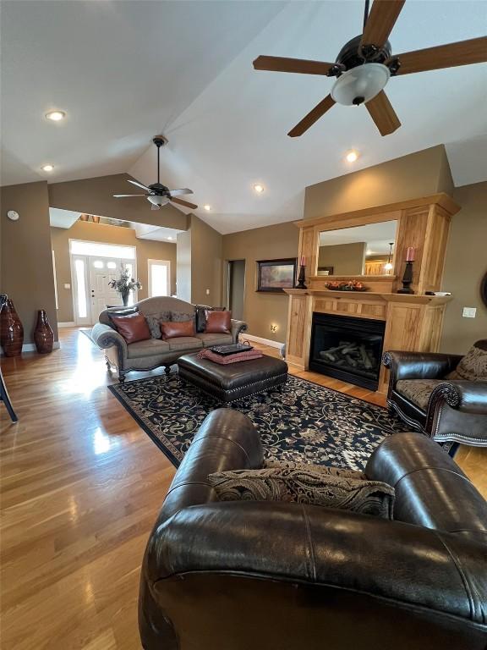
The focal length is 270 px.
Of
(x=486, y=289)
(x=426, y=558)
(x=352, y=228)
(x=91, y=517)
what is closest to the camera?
(x=426, y=558)

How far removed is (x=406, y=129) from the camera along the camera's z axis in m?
2.87

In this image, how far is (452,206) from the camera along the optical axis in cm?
311

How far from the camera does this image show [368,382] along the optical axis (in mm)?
3588

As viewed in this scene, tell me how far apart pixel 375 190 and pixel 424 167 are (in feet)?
1.80

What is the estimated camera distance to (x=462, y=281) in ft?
10.7

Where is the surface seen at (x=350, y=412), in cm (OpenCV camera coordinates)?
(114, 93, 289)

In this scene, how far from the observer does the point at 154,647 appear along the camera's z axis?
720mm

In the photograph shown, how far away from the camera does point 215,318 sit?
4691 mm

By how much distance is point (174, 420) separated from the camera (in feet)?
8.61

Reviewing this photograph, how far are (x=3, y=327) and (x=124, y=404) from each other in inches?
119

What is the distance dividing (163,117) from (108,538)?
4330 mm

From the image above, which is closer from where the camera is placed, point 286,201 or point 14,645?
point 14,645

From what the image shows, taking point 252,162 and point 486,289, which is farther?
point 252,162

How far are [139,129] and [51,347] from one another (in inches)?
150

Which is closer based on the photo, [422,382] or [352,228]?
[422,382]

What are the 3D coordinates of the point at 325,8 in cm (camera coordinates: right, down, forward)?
(65, -251, 216)

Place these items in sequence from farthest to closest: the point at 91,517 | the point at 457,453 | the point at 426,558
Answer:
the point at 457,453
the point at 91,517
the point at 426,558

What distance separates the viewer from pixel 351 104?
164 centimetres

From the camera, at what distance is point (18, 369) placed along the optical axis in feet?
12.7

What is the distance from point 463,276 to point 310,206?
2.25 m

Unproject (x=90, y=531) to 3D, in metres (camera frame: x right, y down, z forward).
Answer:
(-0.84, 1.12, 1.48)

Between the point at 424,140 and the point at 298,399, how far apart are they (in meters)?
3.14
